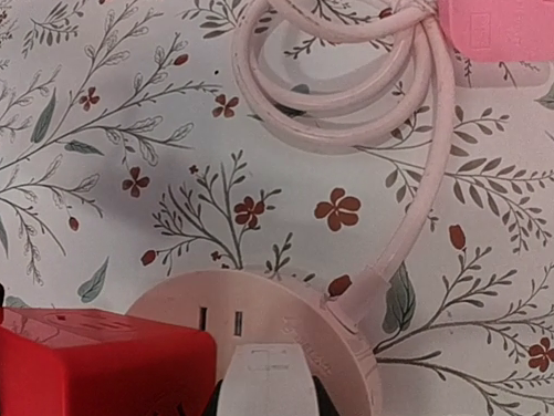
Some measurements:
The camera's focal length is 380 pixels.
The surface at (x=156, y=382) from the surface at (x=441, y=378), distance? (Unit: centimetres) 10.4 centimetres
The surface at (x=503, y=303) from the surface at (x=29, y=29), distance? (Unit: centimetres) 32.8 centimetres
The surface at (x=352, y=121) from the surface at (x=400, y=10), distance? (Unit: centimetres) 5.4 centimetres
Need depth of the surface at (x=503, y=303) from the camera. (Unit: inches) 4.9 inches
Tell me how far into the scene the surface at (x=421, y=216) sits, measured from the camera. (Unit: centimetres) 13.6 centimetres
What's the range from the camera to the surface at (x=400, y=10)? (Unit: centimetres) 14.0 centimetres
